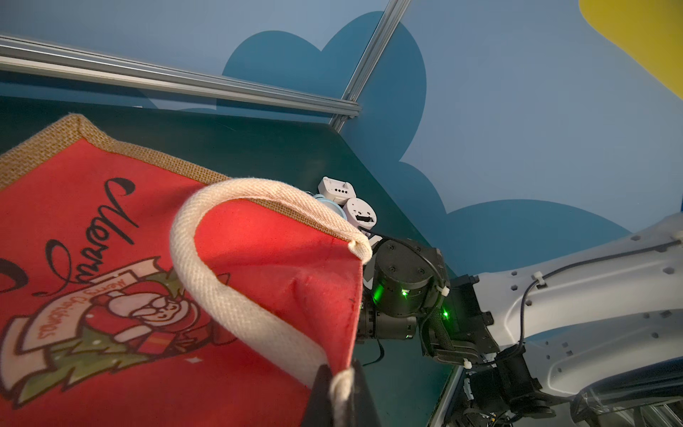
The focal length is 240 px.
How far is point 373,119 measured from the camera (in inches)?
29.78

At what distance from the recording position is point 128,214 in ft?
0.619

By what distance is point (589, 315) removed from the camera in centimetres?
21.9

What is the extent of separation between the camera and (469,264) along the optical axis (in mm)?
670

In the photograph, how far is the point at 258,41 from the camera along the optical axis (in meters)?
0.512

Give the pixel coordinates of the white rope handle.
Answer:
(210,295)

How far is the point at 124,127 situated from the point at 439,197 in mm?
705

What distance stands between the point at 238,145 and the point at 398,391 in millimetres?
524

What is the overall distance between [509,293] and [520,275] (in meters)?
0.027

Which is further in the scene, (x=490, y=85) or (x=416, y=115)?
(x=416, y=115)

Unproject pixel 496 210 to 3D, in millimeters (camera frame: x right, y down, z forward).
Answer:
(398, -44, 598)

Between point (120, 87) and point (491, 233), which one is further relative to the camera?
point (491, 233)

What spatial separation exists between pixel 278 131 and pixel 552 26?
0.605 meters

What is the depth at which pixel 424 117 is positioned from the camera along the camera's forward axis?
0.658 meters

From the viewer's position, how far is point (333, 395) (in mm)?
74

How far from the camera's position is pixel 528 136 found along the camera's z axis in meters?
0.528

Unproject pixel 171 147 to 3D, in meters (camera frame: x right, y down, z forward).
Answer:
(-0.287, -0.133, 0.413)

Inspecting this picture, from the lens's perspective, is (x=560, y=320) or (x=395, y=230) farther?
(x=395, y=230)
